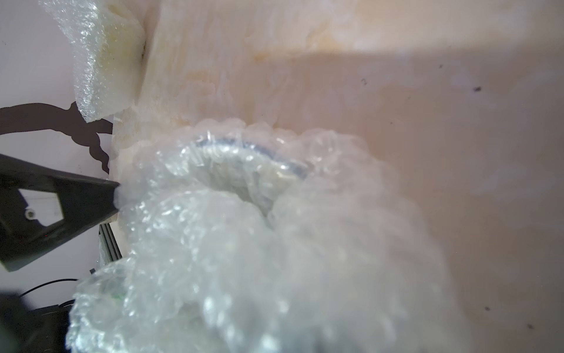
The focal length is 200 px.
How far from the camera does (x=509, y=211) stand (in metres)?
0.069

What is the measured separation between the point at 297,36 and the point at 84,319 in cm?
19.6

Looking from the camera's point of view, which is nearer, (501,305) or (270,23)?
(501,305)

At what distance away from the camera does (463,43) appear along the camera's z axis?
0.077m

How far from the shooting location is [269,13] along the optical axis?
0.144 m

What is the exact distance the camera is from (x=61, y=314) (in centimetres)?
29.2

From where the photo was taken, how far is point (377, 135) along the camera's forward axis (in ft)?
0.315

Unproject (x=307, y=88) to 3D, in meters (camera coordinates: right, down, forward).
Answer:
(0.019, -0.048, 0.123)

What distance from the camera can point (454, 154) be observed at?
78 mm

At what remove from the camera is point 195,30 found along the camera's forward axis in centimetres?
21.9

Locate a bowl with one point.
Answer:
(238, 156)

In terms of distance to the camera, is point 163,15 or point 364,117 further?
point 163,15

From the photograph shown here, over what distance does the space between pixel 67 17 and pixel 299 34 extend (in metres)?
0.355

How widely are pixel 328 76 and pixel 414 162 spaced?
62mm

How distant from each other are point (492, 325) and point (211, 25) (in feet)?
0.875

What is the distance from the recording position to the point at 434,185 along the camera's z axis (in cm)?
8.2

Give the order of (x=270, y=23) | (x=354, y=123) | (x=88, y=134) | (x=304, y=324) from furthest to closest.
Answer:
(x=88, y=134), (x=270, y=23), (x=354, y=123), (x=304, y=324)

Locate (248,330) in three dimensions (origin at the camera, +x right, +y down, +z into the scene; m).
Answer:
(-0.009, 0.046, 0.061)
